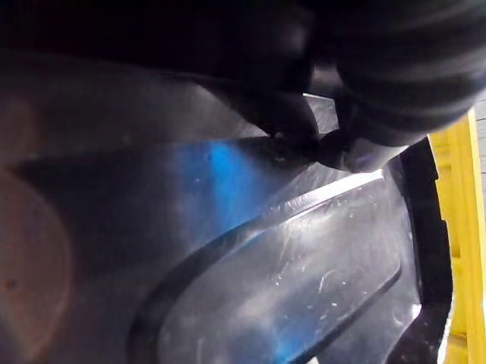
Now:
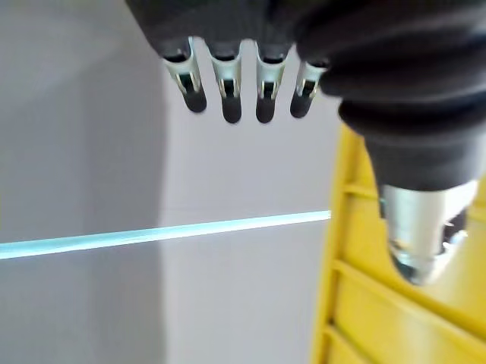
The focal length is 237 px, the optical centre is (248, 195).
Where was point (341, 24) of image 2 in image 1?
moved
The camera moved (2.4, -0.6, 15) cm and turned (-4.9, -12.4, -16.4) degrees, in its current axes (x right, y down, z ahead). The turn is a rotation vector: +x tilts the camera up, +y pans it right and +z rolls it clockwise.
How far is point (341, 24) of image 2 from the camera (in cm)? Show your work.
In image 1: it moved, so can't triangulate
Depth ≈ 8.9 cm
